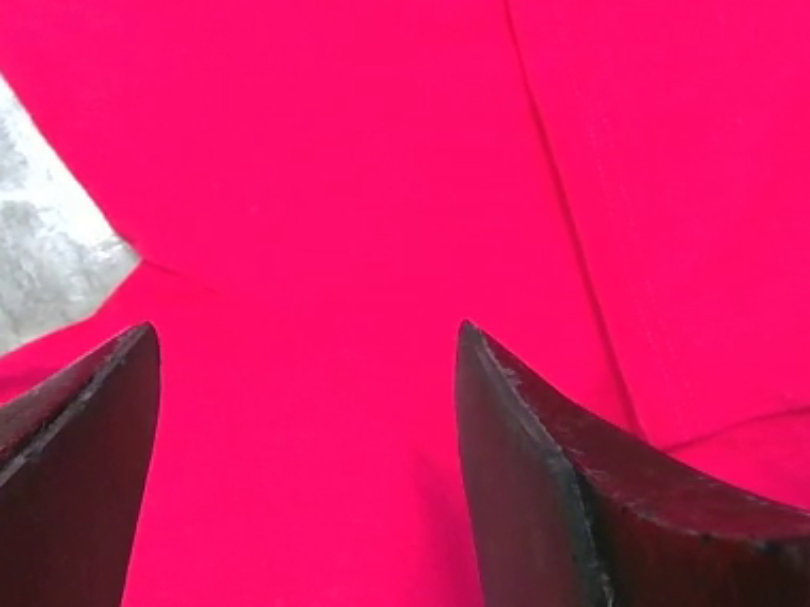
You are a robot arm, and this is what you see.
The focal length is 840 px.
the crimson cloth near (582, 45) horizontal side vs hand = right
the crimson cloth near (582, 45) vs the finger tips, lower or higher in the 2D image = higher
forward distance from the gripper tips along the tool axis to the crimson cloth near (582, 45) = 15.0 cm
